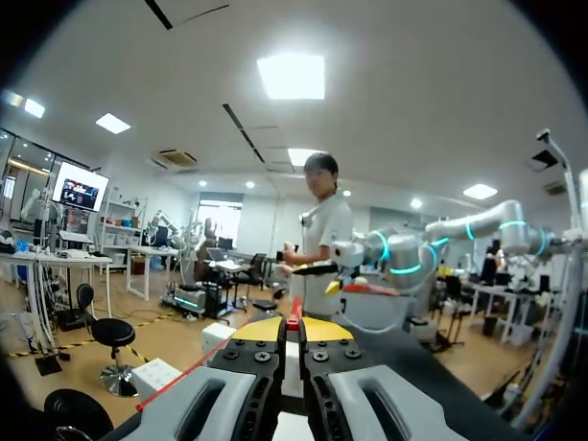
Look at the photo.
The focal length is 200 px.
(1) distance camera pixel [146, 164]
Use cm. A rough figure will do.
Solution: 375 centimetres
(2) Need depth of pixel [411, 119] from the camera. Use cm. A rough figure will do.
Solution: 191 centimetres
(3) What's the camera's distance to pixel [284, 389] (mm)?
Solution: 312 millimetres
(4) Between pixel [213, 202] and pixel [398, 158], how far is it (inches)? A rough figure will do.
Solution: 189 inches
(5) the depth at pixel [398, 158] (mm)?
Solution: 2906 millimetres
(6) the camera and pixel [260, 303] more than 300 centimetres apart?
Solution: No
